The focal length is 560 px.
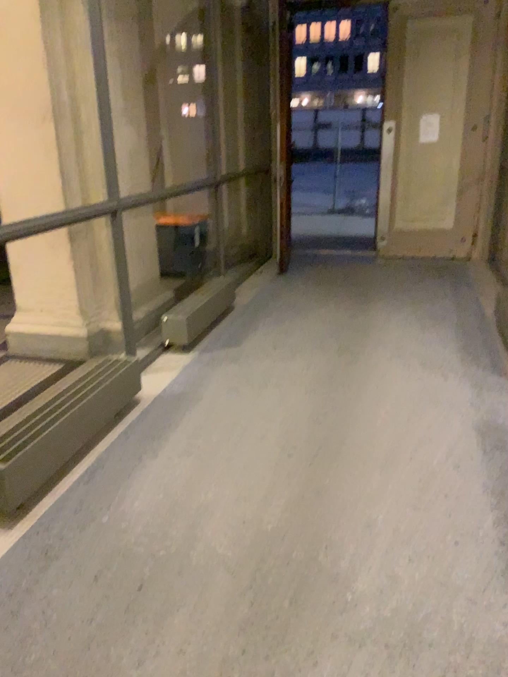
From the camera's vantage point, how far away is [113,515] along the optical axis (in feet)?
7.56

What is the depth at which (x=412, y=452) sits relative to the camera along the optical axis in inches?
106

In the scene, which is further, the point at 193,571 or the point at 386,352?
the point at 386,352

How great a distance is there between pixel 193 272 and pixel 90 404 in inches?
94.2

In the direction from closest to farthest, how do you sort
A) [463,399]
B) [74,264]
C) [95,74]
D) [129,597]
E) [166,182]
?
[129,597] < [463,399] < [95,74] < [74,264] < [166,182]

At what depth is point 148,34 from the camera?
4.24 metres

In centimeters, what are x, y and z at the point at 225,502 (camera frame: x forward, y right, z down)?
(237, -12, 72)

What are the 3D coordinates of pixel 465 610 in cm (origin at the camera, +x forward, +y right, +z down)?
(183, 69, 91)

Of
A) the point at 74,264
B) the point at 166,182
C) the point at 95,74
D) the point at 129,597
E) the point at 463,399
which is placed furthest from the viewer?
the point at 166,182

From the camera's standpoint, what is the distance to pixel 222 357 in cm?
381

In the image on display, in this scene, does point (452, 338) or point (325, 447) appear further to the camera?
point (452, 338)

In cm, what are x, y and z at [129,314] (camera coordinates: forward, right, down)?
(383, -84, -11)

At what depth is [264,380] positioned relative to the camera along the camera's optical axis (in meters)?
3.45

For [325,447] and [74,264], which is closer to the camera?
[325,447]

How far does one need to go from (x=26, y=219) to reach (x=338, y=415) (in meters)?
1.86

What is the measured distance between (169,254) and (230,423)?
226 cm

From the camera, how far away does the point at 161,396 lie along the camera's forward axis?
129 inches

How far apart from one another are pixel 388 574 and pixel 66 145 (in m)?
3.36

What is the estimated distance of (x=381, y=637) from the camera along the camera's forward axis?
174 centimetres

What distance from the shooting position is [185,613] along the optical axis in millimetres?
1831

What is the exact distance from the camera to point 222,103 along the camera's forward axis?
16.3 feet

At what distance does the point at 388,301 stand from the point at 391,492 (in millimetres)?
2647

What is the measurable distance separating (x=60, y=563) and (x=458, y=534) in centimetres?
150
